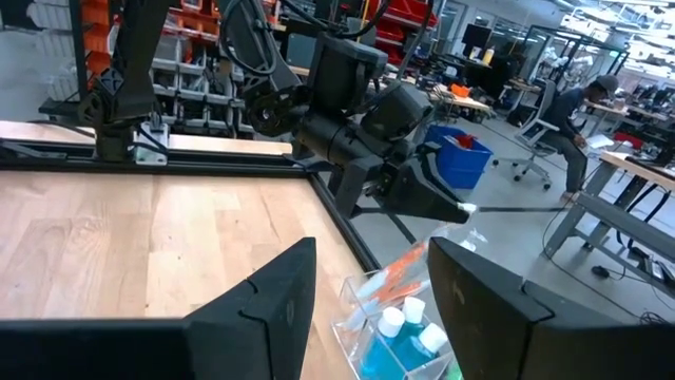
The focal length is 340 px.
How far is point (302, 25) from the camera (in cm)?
211.4
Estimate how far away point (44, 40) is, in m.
2.205
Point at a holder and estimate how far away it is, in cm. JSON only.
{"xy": [354, 320], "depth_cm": 39.4}
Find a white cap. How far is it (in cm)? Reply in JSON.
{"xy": [392, 320], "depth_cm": 33.9}
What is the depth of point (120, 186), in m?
0.563
